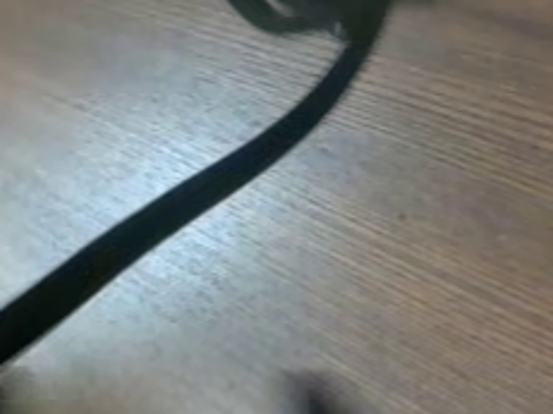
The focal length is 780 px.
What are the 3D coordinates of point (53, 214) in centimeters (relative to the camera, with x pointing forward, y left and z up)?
(33.4, 9.8, -0.4)

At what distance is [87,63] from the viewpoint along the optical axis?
290 millimetres

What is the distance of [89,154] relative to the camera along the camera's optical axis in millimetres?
306

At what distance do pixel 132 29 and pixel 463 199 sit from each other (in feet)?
0.421

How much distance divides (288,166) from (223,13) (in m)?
0.052

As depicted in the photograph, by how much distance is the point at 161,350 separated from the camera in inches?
12.35

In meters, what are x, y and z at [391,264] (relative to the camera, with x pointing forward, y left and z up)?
(0.233, -0.032, -0.016)

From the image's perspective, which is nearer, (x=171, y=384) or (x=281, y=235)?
(x=281, y=235)

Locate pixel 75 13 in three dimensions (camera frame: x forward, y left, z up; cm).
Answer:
(28.6, 7.7, 7.4)

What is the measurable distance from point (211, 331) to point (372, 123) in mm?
110

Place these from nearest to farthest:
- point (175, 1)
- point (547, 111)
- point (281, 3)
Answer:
1. point (547, 111)
2. point (281, 3)
3. point (175, 1)

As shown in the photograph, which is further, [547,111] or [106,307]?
[106,307]

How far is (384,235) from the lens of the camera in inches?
9.13

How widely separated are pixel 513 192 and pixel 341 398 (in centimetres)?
9.4

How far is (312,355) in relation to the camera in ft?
0.866

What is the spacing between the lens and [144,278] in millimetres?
307

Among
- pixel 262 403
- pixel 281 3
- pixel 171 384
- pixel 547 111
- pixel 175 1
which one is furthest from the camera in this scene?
pixel 171 384

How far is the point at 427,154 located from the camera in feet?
0.706

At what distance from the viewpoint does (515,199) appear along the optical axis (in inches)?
8.06

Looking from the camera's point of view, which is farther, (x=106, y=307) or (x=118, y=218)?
(x=106, y=307)

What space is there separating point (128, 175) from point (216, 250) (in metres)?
0.048

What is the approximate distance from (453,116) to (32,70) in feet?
0.602

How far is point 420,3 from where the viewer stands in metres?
0.203
